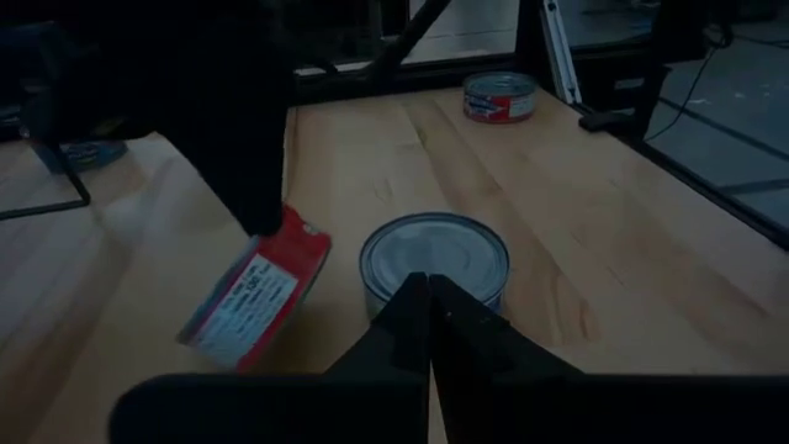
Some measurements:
narrower than 4 cm, the red-labelled tin at (499, 91)?
[a] Yes
[b] No
Answer: b
Which one is more in the foreground, the silver tin at (432, 242) or the red-labelled tin at (499, 91)?
[a] the silver tin
[b] the red-labelled tin
Answer: a
